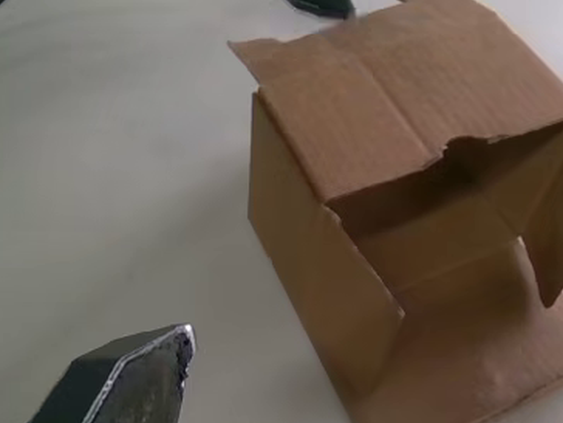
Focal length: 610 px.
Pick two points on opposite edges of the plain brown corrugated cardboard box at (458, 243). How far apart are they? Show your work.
Actual size ≈ 14.7 cm
Endpoints: (348, 22), (533, 394)
Size in the image = √((533 − 348)² + (394 − 22)²) = 415 px
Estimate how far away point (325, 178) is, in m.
0.177
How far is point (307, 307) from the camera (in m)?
0.212
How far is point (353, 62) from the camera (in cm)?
20.6
